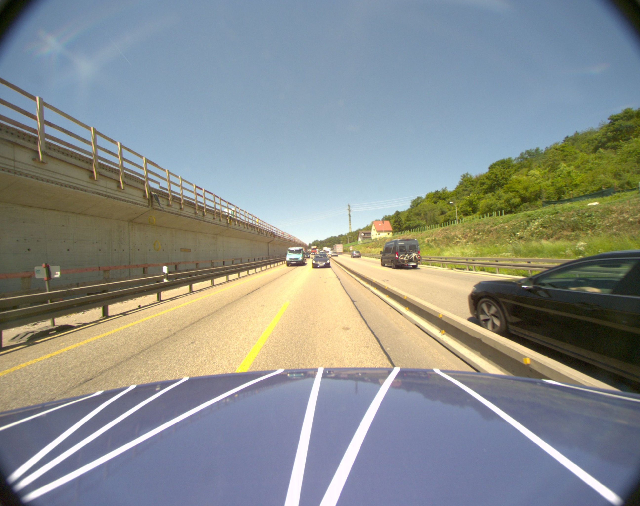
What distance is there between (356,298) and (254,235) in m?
23.7

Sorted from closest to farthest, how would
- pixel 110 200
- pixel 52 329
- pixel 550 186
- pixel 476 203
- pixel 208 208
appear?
1. pixel 52 329
2. pixel 110 200
3. pixel 208 208
4. pixel 550 186
5. pixel 476 203

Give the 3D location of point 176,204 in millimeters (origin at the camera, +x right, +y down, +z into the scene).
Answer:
(-8666, -3035, 13492)

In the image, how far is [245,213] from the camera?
25076mm

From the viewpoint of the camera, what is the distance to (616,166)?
124 feet

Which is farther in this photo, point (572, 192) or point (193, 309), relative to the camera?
point (572, 192)

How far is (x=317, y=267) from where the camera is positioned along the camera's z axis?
78.4ft

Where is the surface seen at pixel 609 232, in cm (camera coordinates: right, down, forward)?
(2459, -199, 1916)

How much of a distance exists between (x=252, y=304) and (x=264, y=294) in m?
1.81

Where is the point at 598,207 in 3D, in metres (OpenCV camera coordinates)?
(28.13, -4.87, 22.83)

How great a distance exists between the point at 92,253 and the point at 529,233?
36900 mm

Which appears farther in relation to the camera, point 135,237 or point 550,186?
point 550,186

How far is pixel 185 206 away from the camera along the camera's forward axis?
46.7ft

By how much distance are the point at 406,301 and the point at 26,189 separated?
37.2 feet

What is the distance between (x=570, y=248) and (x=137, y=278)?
31697 mm

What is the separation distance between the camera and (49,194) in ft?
24.0

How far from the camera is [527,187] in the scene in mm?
44196

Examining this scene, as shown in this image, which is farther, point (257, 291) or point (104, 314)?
point (257, 291)

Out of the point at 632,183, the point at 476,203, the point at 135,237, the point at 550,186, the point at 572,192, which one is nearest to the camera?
the point at 135,237

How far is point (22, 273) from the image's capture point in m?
7.26

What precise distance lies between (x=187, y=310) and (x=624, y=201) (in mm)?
36646

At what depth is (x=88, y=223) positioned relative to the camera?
9.38 m

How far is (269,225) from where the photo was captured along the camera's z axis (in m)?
36.3
